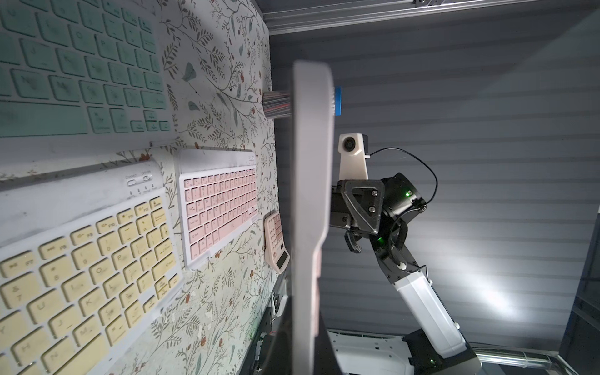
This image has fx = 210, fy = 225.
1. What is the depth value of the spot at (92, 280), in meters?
0.163 m
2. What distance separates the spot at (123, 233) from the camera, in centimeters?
18.8 cm
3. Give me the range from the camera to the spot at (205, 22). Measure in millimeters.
309 mm
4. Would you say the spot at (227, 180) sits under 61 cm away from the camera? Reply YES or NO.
YES
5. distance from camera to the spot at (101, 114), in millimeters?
166 mm
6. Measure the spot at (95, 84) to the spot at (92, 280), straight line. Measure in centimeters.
14.3 cm
